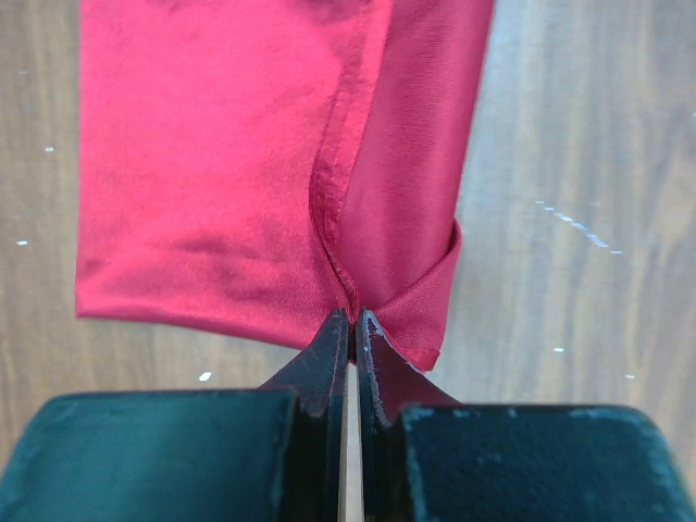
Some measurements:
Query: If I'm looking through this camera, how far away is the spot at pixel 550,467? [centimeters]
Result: 3 cm
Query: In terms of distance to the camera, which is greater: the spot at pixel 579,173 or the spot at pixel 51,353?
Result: The spot at pixel 51,353
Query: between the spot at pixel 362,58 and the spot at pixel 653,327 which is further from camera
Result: The spot at pixel 653,327
